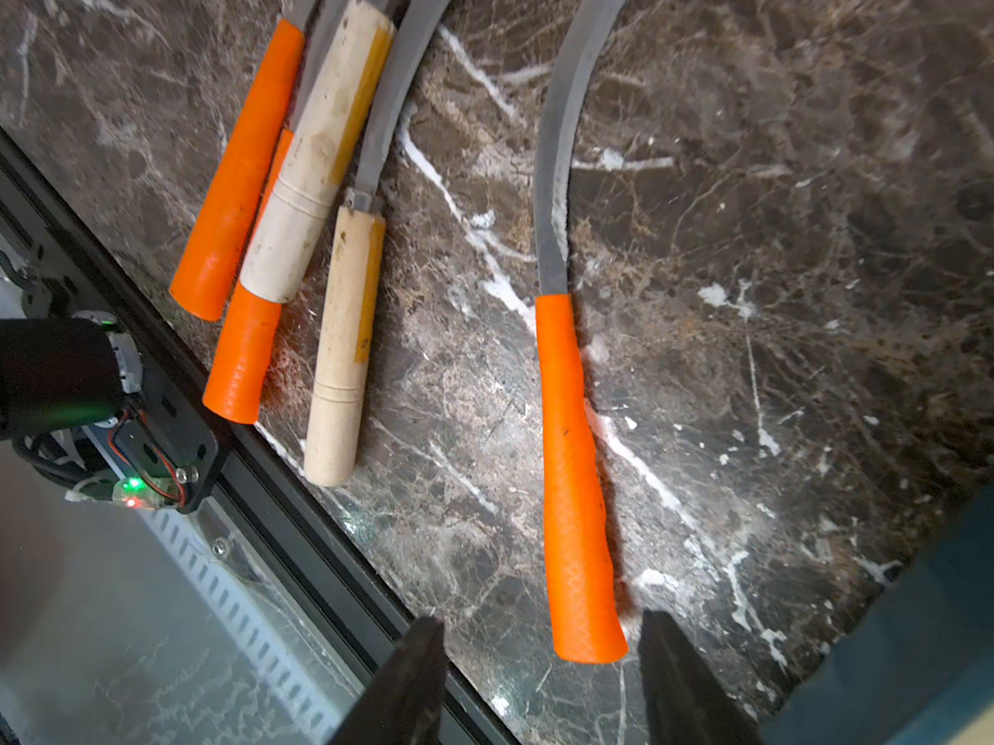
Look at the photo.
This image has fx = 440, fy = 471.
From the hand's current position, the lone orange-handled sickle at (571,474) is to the right.
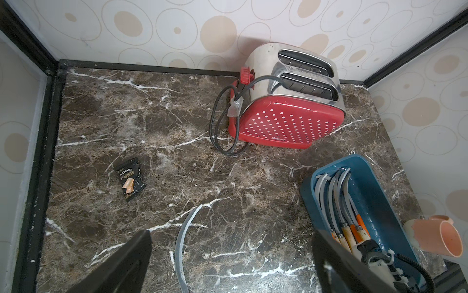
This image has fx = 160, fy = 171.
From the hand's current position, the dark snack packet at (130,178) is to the left.
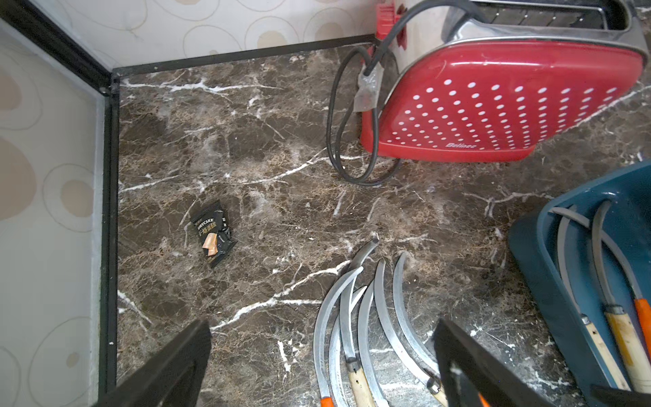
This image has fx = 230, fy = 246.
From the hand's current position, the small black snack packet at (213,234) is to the left.
